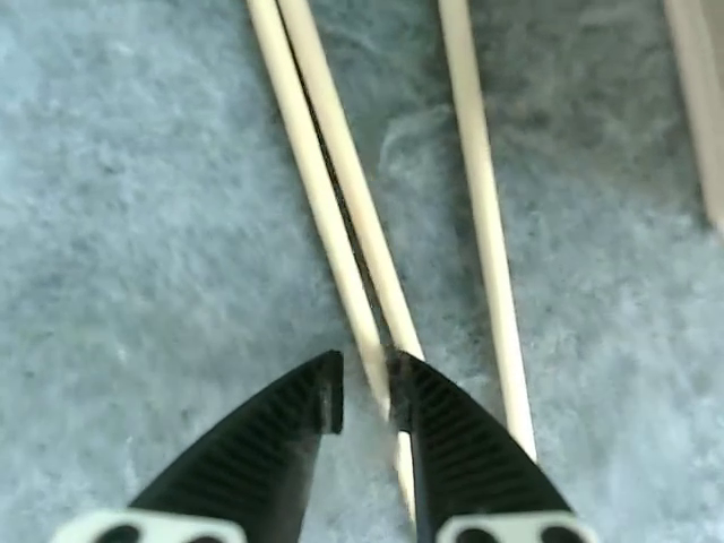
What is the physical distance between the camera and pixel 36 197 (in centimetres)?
11.3

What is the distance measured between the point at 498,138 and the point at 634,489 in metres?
0.10

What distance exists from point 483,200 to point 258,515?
0.08m

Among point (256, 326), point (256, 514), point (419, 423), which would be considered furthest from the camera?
point (256, 326)

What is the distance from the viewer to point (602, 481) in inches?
5.35

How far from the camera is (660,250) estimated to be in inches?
4.93

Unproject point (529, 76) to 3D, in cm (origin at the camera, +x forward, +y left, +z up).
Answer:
(11.5, -3.5, 4.4)

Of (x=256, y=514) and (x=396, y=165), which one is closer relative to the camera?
(x=256, y=514)

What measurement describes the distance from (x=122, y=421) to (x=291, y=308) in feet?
0.16

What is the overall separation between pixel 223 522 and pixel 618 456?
0.10m

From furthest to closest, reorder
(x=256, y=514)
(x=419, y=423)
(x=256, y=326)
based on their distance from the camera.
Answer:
1. (x=256, y=326)
2. (x=419, y=423)
3. (x=256, y=514)

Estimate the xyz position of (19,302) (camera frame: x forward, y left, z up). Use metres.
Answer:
(0.117, 0.082, -0.007)

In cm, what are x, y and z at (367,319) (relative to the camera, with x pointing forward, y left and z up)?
(12.2, 0.2, -1.1)

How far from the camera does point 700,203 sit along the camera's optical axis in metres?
0.12

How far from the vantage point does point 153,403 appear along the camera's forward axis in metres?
0.12

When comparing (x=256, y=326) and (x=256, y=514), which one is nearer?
(x=256, y=514)

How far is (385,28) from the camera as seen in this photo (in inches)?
4.36

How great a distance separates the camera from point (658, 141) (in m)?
0.12

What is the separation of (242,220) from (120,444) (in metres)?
0.06

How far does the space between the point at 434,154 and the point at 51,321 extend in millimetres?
97

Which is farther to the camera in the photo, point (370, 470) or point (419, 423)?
point (370, 470)

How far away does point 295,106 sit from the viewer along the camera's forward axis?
0.362ft

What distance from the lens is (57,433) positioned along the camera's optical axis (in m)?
0.12
